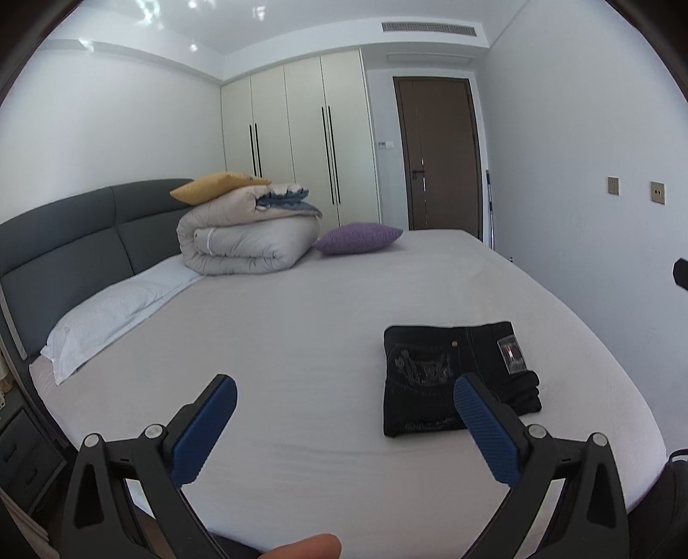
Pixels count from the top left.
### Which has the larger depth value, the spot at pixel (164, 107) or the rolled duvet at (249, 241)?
The spot at pixel (164, 107)

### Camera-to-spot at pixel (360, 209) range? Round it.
2.36 m

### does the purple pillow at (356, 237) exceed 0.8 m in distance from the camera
Yes

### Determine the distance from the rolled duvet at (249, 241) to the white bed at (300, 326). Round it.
0.63 m

